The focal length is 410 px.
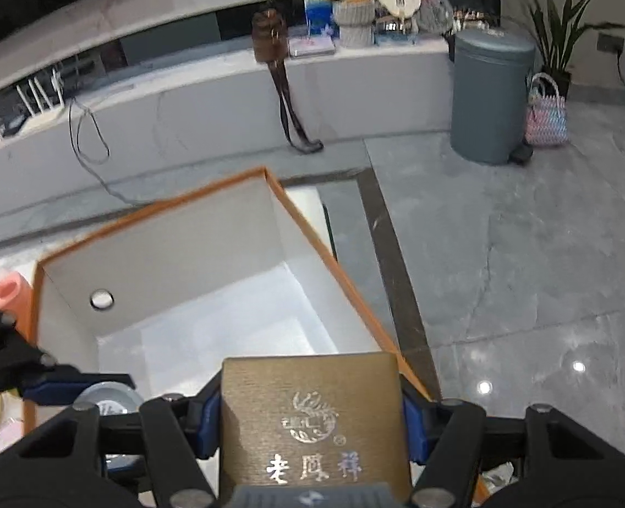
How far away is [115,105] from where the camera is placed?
3.952ft

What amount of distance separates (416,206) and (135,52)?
3.921 feet

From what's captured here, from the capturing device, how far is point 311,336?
0.340 metres

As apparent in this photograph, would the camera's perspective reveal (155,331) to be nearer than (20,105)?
Yes

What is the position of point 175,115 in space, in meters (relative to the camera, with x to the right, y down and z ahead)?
(-0.450, -0.461, 1.260)

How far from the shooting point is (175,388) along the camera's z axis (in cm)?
31.9

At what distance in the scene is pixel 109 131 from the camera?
126.4 centimetres

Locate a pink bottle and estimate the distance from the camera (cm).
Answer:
(7, 290), 34.4 cm

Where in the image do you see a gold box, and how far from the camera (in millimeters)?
[310, 420], 101 millimeters

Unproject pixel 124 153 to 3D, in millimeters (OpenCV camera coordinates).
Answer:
(-664, -366, 1331)

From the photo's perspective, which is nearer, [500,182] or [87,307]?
[87,307]

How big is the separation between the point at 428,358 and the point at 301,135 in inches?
34.25

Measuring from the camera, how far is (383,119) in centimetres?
132.5

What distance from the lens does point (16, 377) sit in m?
0.140

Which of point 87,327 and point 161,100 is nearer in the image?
point 87,327

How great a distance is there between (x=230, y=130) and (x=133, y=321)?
1.069m

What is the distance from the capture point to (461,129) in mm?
1191

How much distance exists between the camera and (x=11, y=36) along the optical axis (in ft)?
3.494

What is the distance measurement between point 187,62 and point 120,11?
0.340m
